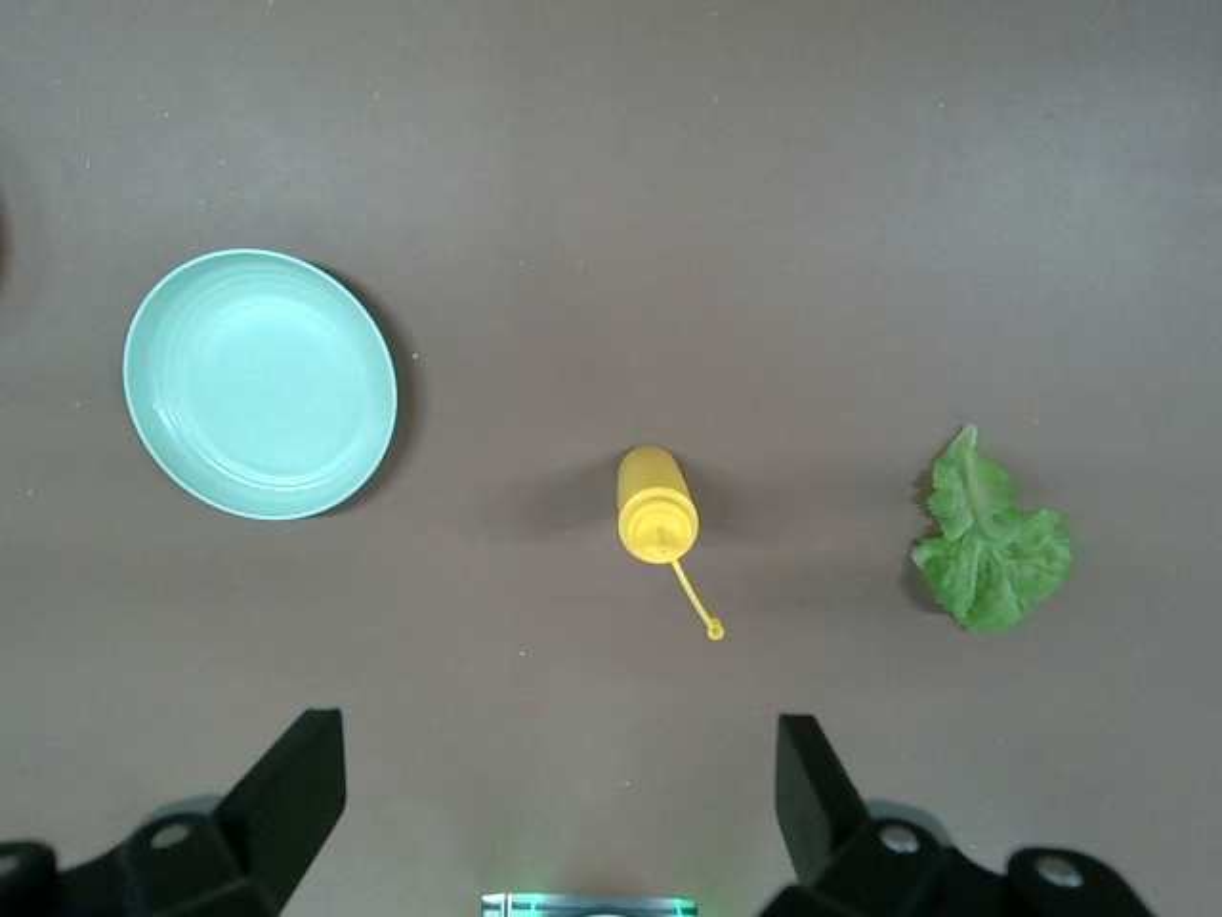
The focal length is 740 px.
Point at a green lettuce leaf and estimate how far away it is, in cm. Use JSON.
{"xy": [991, 545], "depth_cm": 57.5}
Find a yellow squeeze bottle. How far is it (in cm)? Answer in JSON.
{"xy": [657, 507], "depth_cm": 43.3}
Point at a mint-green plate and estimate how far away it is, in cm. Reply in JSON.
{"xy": [260, 383], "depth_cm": 55.4}
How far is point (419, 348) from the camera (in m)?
0.554
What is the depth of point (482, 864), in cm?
66.0
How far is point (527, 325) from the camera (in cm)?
55.0
